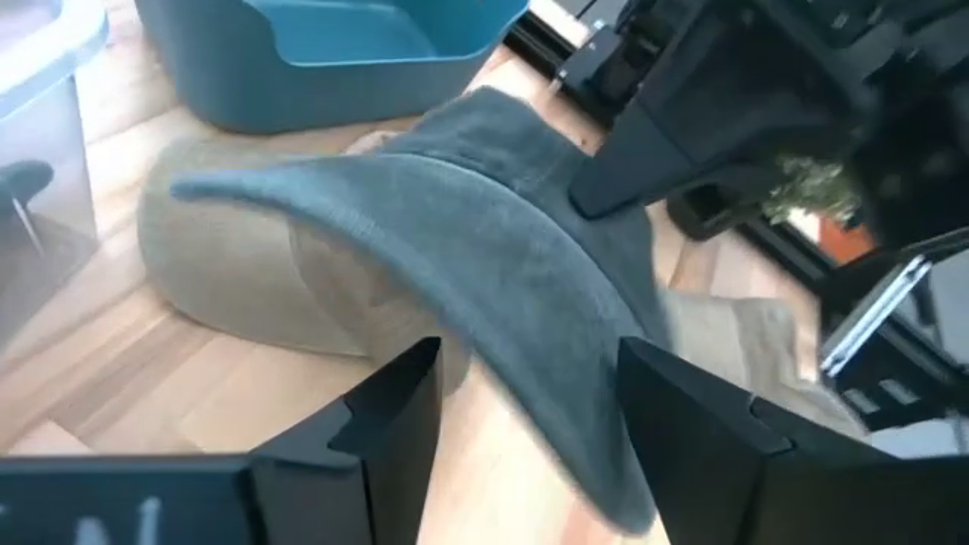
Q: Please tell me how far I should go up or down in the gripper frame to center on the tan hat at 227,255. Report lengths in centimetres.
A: down 2.4
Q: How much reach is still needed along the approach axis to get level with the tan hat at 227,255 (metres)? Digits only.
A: 0.158
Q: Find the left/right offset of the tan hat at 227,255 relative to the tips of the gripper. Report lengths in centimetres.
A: left 15.3
